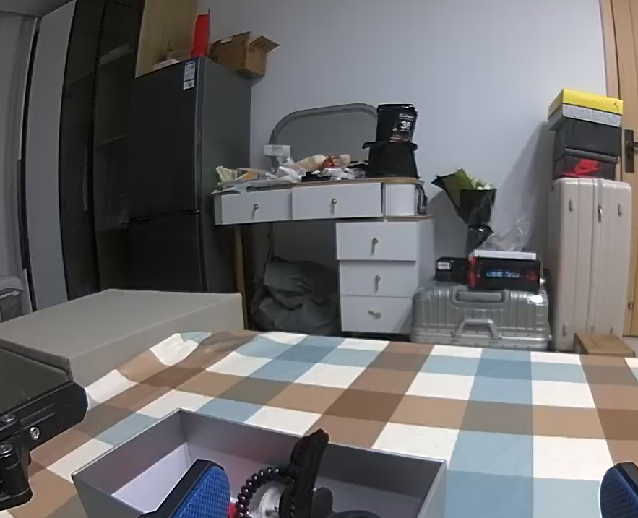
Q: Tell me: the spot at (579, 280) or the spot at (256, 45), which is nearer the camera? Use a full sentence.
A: Checking the spot at (579, 280) against the spot at (256, 45), the one with less depth is the spot at (579, 280).
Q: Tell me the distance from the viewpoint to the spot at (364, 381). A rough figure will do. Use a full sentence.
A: The estimated depth of the spot at (364, 381) from the camera is 46 cm.
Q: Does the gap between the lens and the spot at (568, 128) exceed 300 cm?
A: nope
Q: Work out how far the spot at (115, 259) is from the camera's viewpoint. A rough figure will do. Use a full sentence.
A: The spot at (115, 259) appears at a camera distance of 244 cm.
